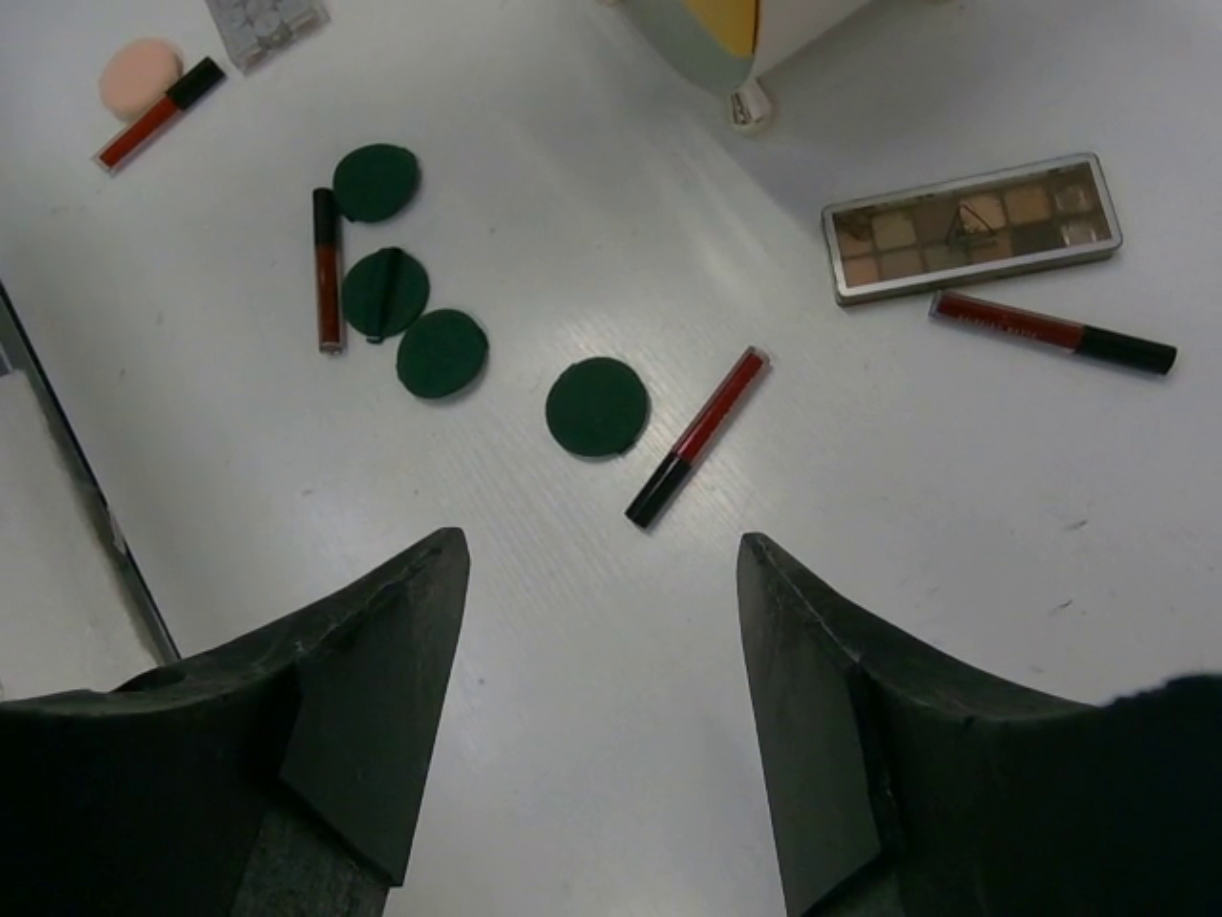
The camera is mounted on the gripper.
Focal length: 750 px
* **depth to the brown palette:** 0.362 metres
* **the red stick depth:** 0.363 metres
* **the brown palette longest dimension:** 0.133 metres
